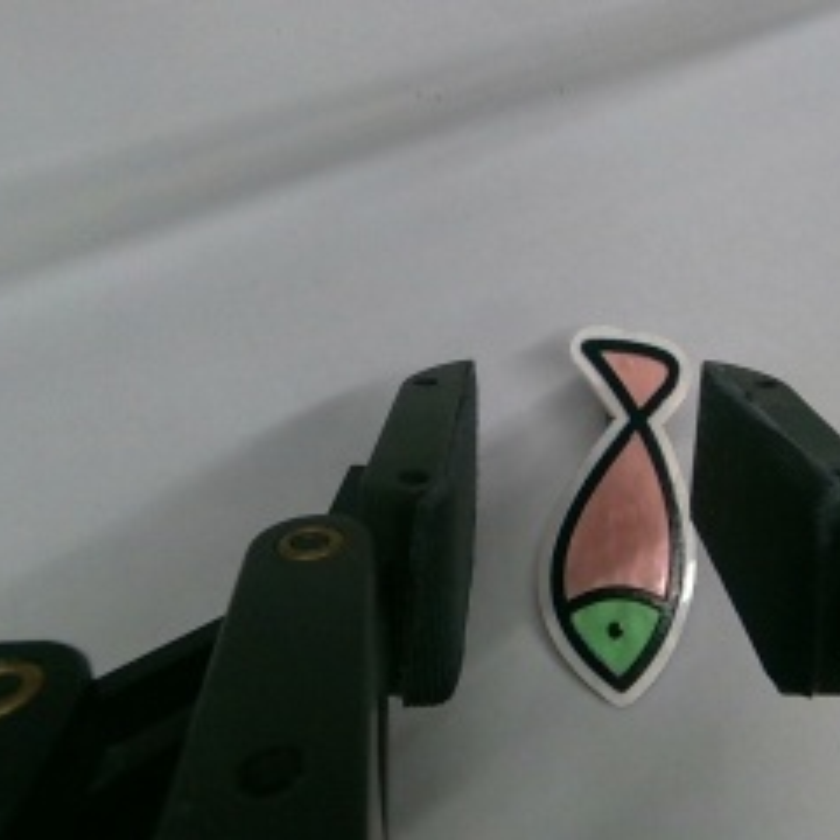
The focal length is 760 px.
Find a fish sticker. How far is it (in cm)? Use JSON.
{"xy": [621, 544], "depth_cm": 12.2}
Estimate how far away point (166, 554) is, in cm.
10.5
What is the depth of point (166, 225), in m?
0.12
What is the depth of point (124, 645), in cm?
10.0
